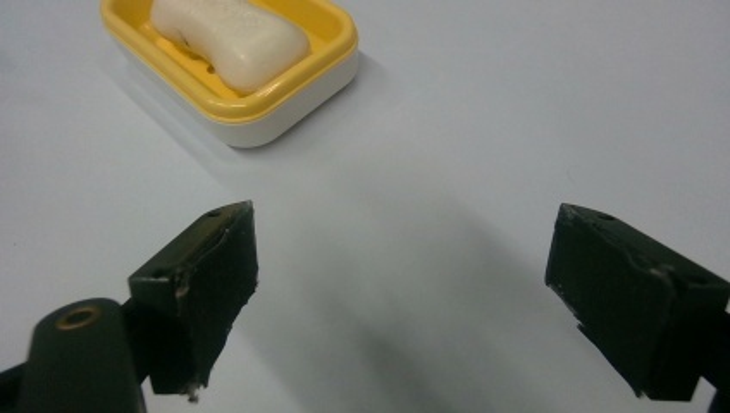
Q1. What's the front-to-back distance from pixel (x=388, y=303) to pixel (x=419, y=109), relative to the camera in m? Tell me briefly.
A1. Seen from the camera, pixel (x=419, y=109) lies further off than pixel (x=388, y=303) by about 0.055m.

Q2. Give the depth of pixel (x=469, y=286) relative to the camera. Answer in m. Tell me briefly.
A2. Pixel (x=469, y=286) appears at a camera distance of 0.165m.

Q3. Which is at less depth: pixel (x=431, y=372) or pixel (x=290, y=136)? Tell me briefly.
A3. For pixel (x=431, y=372) versus pixel (x=290, y=136), closer to the camera is pixel (x=431, y=372).

Q4. Estimate the camera's range to pixel (x=272, y=302). Answer in m. Tell me briefly.
A4. Measured from the camera, pixel (x=272, y=302) is 0.161m away.

Q5. How far from the camera would you say pixel (x=236, y=109) is in m? Tell me briefly.
A5. From where the picture was taken, pixel (x=236, y=109) is about 0.168m away.

Q6. Please determine how far apart pixel (x=469, y=286) and pixel (x=419, y=109) are. Answer in m. Tell me briefly.
A6. A string stretched from pixel (x=469, y=286) to pixel (x=419, y=109) would measure 0.106m.

Q7. Distance from pixel (x=272, y=302) to pixel (x=388, y=303) in m? Tell me briefly.
A7. Pixel (x=388, y=303) and pixel (x=272, y=302) are 0.050m apart.

Q8. How far from pixel (x=290, y=136) is pixel (x=431, y=372) in m? Tell me briefly.
A8. Pixel (x=431, y=372) and pixel (x=290, y=136) are 0.136m apart.

